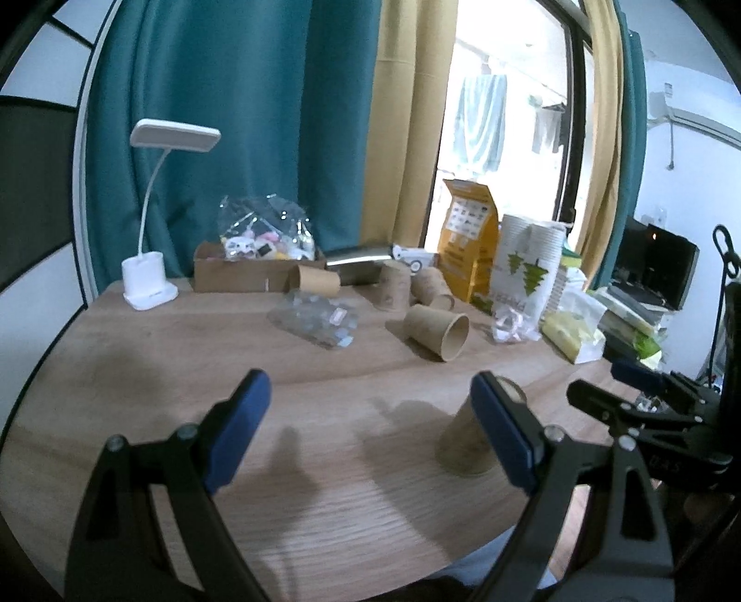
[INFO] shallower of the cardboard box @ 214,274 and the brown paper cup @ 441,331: the brown paper cup
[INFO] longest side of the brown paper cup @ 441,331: 100 millimetres
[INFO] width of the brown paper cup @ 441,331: 60 millimetres
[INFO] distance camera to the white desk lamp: 405 millimetres
